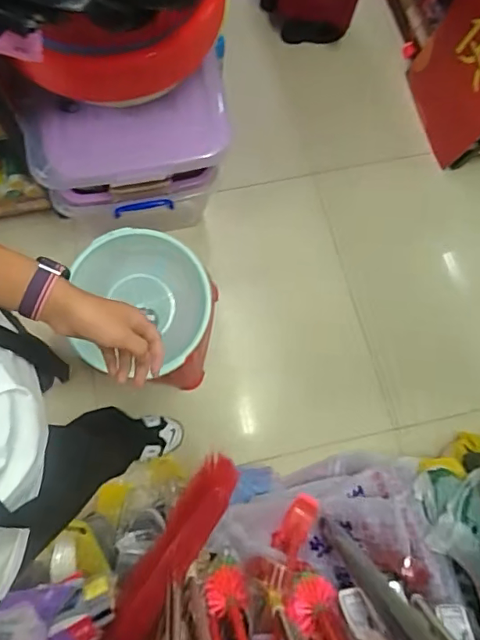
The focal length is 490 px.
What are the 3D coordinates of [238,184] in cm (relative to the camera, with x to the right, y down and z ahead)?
(-1.0, -47.8, 159.6)

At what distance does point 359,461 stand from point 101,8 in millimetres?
1257

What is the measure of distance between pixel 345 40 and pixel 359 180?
53.2 cm

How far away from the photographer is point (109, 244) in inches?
45.27

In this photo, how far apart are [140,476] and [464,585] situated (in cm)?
75.4

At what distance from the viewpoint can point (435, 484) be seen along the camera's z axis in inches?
49.12

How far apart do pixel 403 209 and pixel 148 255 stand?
3.438 feet

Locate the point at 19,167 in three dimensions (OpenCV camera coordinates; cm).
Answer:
(-60.8, -43.1, 124.5)

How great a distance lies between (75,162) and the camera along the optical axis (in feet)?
3.272

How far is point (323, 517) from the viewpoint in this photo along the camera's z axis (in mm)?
1273

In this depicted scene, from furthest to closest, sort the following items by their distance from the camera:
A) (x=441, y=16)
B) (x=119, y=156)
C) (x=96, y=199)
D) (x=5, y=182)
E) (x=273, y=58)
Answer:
(x=273, y=58) > (x=441, y=16) > (x=5, y=182) > (x=96, y=199) > (x=119, y=156)

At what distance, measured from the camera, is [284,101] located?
5.563 ft

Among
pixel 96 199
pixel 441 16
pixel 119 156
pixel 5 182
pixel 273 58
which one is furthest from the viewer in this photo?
pixel 273 58

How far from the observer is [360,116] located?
5.603 feet

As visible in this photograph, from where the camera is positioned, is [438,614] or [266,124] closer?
[438,614]

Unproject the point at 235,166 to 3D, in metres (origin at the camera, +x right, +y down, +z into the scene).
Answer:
(-0.020, -0.540, 1.599)

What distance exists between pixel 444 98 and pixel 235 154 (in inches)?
27.37

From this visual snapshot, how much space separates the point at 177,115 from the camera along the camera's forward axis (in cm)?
102.5

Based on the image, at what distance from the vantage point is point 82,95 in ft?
2.670

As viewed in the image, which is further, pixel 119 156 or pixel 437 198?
pixel 437 198

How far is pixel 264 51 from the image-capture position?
1660mm

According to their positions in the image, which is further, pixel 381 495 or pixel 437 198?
pixel 437 198

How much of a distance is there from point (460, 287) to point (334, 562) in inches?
44.06
